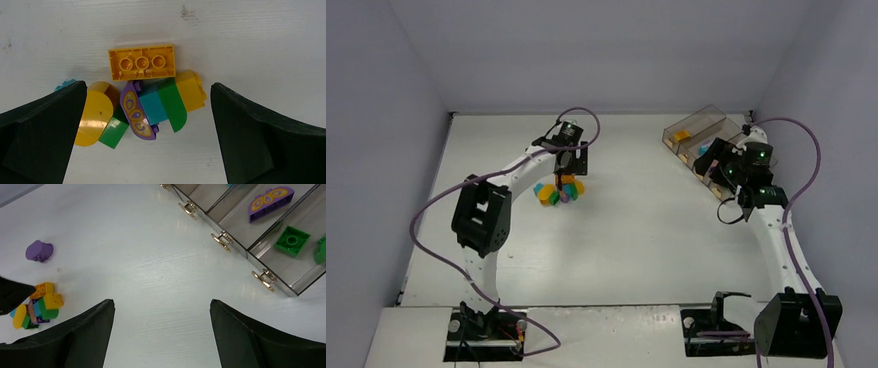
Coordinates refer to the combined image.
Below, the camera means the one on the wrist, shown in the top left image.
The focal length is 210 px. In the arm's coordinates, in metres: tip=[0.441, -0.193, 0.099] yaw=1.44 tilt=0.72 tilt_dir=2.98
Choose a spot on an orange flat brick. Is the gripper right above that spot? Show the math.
Orange flat brick: pixel (142, 62)
Going straight down, the gripper lands at: (147, 69)
Error right in the picture ~ -0.006 m
Error up in the picture ~ 0.006 m
Picture right, in the arm's axes = (cos(yaw), sin(yaw)) = (cos(1.44), sin(1.44)) = (0.130, 0.991)
Picture up, in the arm's axes = (-sin(yaw), cos(yaw)) = (-0.991, 0.130)
Move = error right * picture right + error up * picture up = -0.006 * (0.130, 0.991) + 0.006 * (-0.991, 0.130) = (-0.007, -0.005) m
New position = tip + move = (0.441, -0.193) + (-0.007, -0.005) = (0.434, -0.198) m
Length of the move = sqrt((-0.007)**2 + (-0.005)**2) = 0.009 m
Lined up (within 0.02 m)? 0.009 < 0.02, so yes
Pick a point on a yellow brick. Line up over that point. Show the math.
Yellow brick: pixel (193, 87)
Going straight down, the gripper lands at: (147, 69)
Error right in the picture ~ 0.043 m
Error up in the picture ~ -0.015 m
Picture right, in the arm's axes = (cos(yaw), sin(yaw)) = (cos(1.44), sin(1.44)) = (0.130, 0.991)
Picture up, in the arm's axes = (-sin(yaw), cos(yaw)) = (-0.991, 0.130)
Move = error right * picture right + error up * picture up = 0.043 * (0.130, 0.991) + (-0.015) * (-0.991, 0.130) = (0.020, 0.041) m
New position = tip + move = (0.441, -0.193) + (0.020, 0.041) = (0.461, -0.152) m
Length of the move = sqrt(0.020**2 + 0.041**2) = 0.046 m
Lined up before moving (within 0.02 m)? 0.046 >= 0.02, so no
